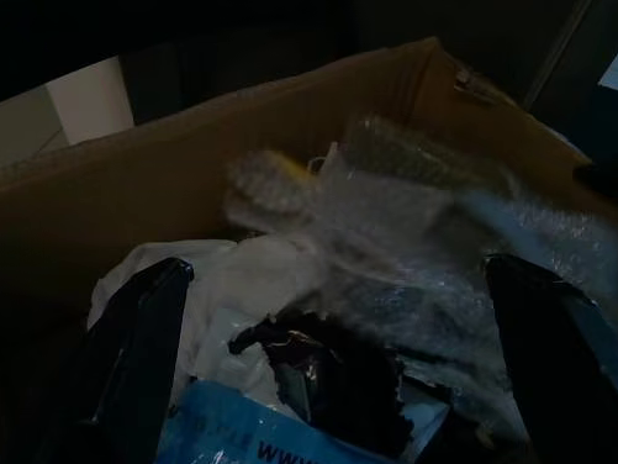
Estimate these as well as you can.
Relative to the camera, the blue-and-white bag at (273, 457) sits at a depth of 311 millimetres.
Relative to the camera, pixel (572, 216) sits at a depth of 361 millimetres.
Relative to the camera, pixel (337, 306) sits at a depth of 349 millimetres.
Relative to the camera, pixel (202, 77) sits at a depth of 788 millimetres.
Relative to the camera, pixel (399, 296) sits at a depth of 341 millimetres.
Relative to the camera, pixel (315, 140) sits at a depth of 463 millimetres.
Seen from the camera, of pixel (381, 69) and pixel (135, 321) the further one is pixel (381, 69).
